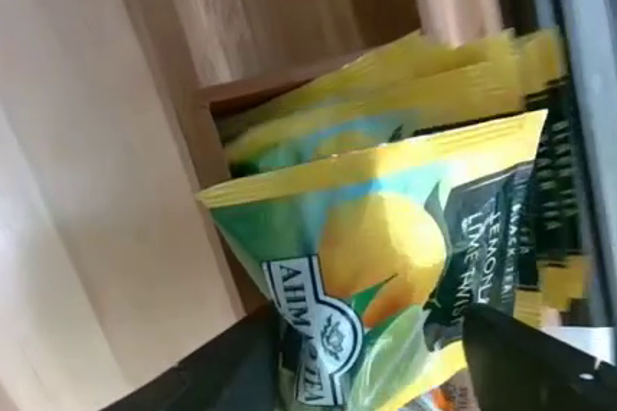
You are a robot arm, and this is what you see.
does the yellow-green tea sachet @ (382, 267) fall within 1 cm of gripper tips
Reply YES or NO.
NO

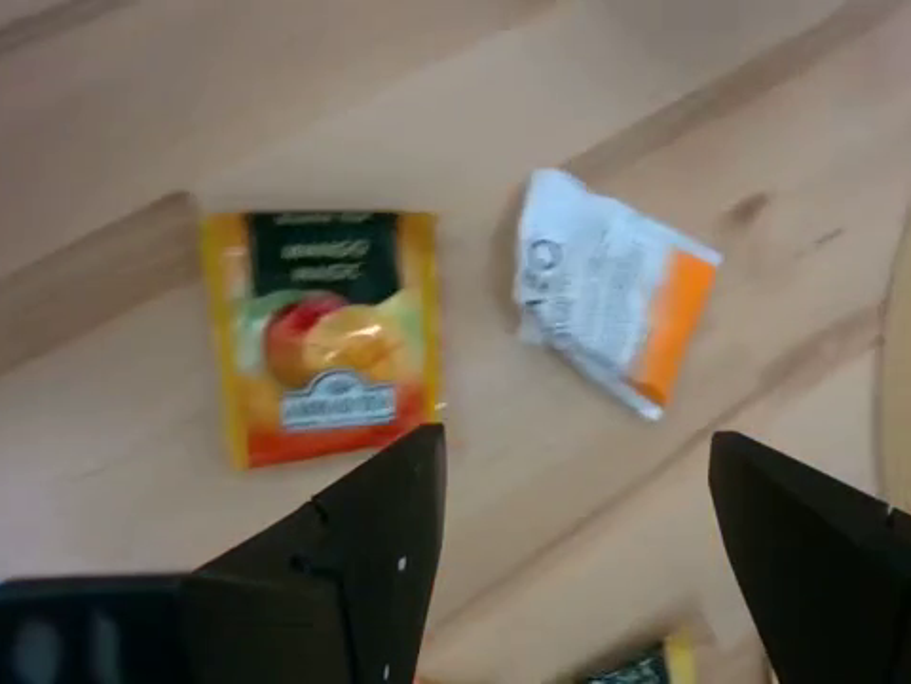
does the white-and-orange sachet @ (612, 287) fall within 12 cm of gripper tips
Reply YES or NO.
NO

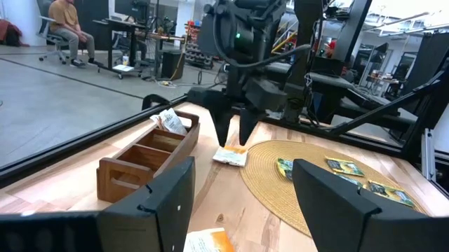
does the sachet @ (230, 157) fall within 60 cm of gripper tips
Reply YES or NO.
YES

